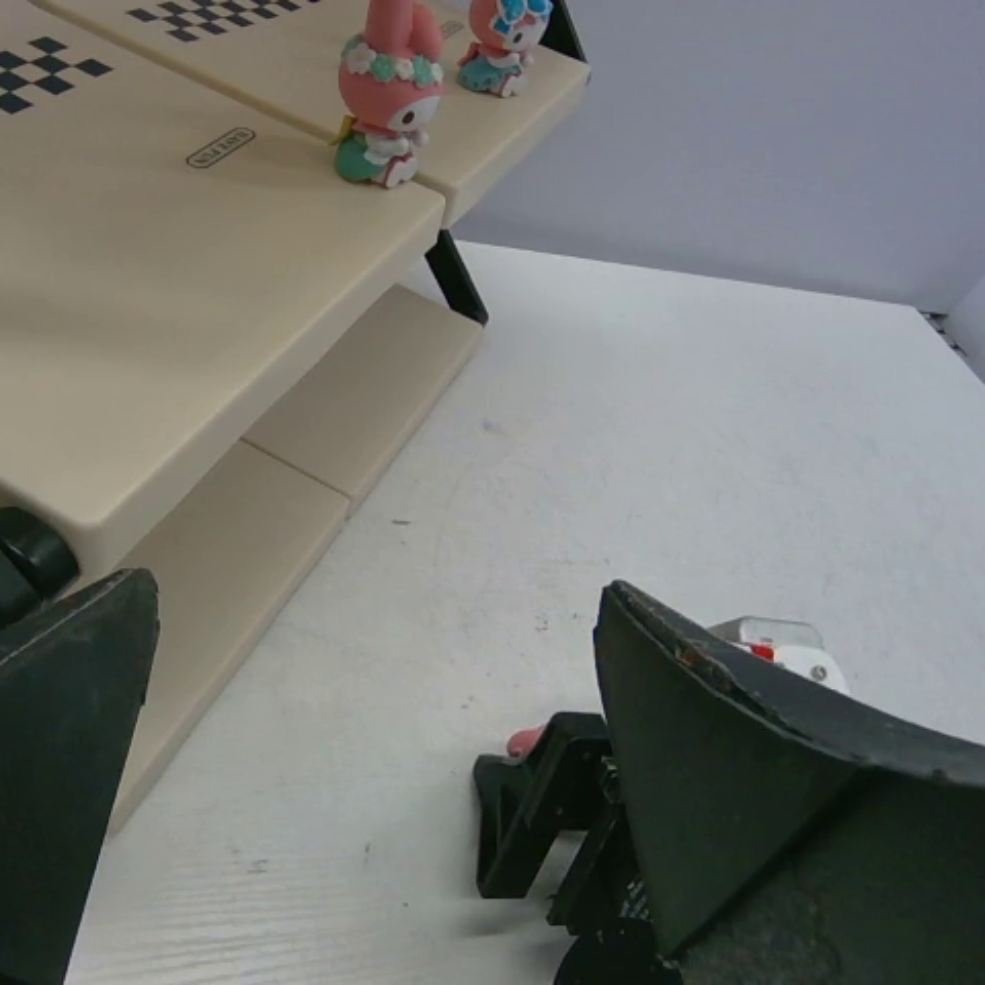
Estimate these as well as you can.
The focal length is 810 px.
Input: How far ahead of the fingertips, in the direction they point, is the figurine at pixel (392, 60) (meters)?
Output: 0.232
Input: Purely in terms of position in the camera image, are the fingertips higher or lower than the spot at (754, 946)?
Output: higher
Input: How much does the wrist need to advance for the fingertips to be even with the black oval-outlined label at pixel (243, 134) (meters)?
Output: 0.254
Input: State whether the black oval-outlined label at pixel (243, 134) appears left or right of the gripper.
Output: left
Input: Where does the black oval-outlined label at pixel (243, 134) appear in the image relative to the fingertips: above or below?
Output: above
